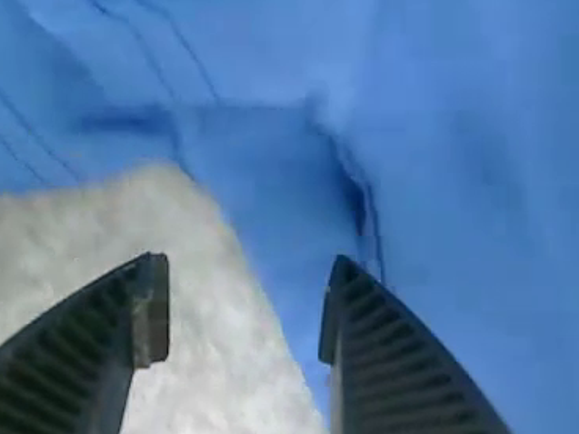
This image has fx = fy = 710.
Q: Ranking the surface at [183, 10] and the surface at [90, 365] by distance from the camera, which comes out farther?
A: The surface at [183, 10].
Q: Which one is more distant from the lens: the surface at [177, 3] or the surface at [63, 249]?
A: Probably the surface at [63, 249].
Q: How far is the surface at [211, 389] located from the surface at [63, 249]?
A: Around 5.9cm.
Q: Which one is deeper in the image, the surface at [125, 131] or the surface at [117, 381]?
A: I think the surface at [125, 131].
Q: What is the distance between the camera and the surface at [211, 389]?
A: Depth: 20.0cm.
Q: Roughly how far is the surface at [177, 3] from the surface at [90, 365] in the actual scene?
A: It's about 7.1cm.
